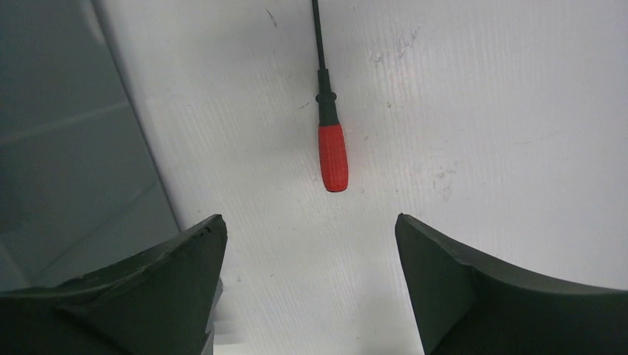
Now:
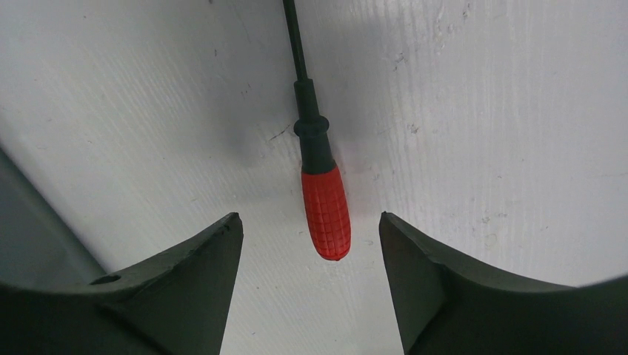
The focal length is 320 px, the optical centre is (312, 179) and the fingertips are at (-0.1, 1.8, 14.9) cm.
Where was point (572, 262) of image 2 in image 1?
[507, 215]
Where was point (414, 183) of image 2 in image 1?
[390, 144]
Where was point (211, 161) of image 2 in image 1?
[261, 121]
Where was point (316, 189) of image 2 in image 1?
[327, 136]
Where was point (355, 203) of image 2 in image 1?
[352, 156]
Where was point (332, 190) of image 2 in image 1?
[337, 138]
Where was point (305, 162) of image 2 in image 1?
[321, 119]
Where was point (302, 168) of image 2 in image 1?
[319, 123]
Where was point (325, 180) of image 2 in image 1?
[333, 130]
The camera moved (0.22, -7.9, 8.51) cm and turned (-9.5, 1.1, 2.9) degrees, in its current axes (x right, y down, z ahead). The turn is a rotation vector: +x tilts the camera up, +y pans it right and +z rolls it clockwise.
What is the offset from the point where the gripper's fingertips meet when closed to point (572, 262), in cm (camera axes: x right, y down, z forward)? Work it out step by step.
In image 1: (507, 215)
Lens distortion: small
Without the rotation = (507, 215) rotated by (9.5, -1.1, -2.9) degrees = (498, 152)
Parallax in y = 152 - 262 = -110 px
Pixels from centre = 152 - 179 = -27 px
Depth = (focal length · move down - pixels from centre · move ahead) / parallax = (320 · (-7.9) - (-27) · 8.51) / (-110) = (-2528 - (-229.77)) / (-110) = -2298.23 / (-110) = 20.9 cm
Right of the camera ≈ 17.3 cm
Down from the camera ≈ 5.5 cm
From the fingertips = (right, down, depth) - fingertips = (17.3, 5.5, 20.9) - (-0.1, 1.8, 14.9) = (17.4, 3.7, 6.0) cm
Between the fingers? no
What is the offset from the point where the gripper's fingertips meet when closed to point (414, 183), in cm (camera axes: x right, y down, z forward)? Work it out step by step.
In image 1: (390, 144)
Lens distortion: small
Without the rotation = (390, 144) rotated by (9.5, -1.1, -2.9) degrees = (383, 85)
Parallax in y = 85 - 183 = -98 px
Pixels from centre = 85 - 179 = -94 px
Depth = (focal length · move down - pixels from centre · move ahead) / parallax = (320 · (-7.9) - (-94) · 8.51) / (-98) = (-2528 - (-799.94)) / (-98) = -1728.06 / (-98) = 17.6 cm
Right of the camera = (x - centre x) · depth / focal length = (414 - 312) · 17.6 / 320 = 5.6 cm
Down from the camera = (y - centre y) · depth / focal length = (183 - 179) · 17.6 / 320 = 0.2 cm
From the fingertips = (right, down, depth) - fingertips = (5.6, 0.2, 17.6) - (-0.1, 1.8, 14.9) = (5.7, -1.6, 2.7) cm
Between the fingers? no
